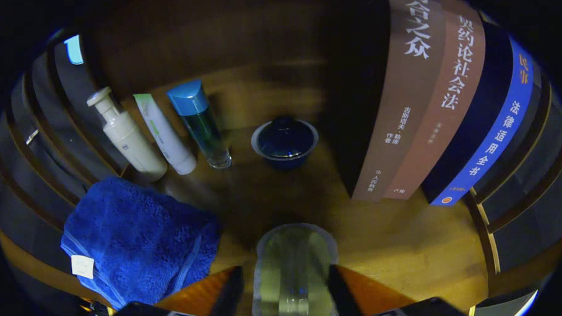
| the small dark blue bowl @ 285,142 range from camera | 8.7 in |
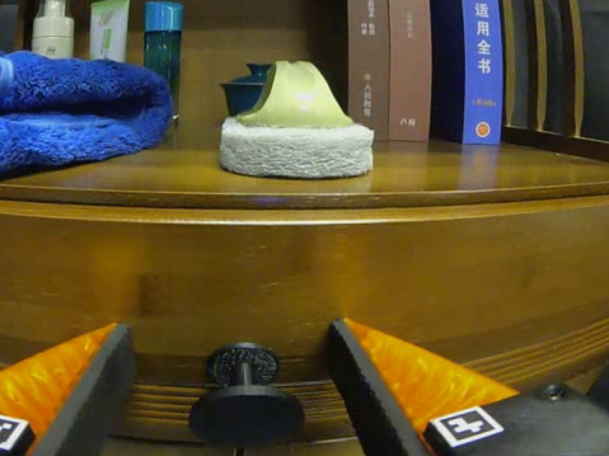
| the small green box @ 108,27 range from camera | 12.5 in |
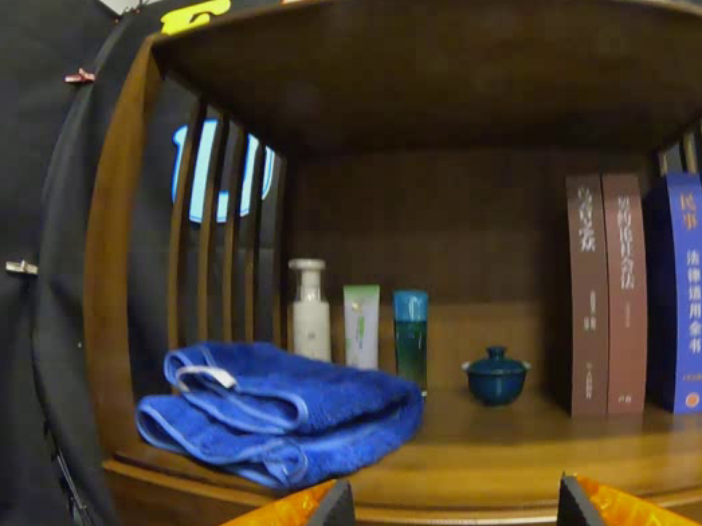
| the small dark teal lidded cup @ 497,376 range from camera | 16.1 in |
